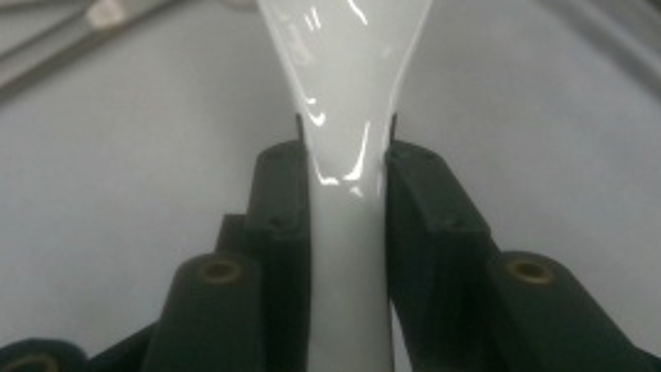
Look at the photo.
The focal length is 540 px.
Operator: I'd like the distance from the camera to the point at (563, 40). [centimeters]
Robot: Around 17.1 centimeters.
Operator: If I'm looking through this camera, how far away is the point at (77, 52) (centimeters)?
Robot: Around 16.6 centimeters.
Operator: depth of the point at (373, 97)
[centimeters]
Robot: Around 8.7 centimeters.
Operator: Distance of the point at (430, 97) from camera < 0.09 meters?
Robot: No.
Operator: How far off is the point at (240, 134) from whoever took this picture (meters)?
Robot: Around 0.162 meters.
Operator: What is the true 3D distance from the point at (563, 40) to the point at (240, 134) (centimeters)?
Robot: Around 10.6 centimeters.
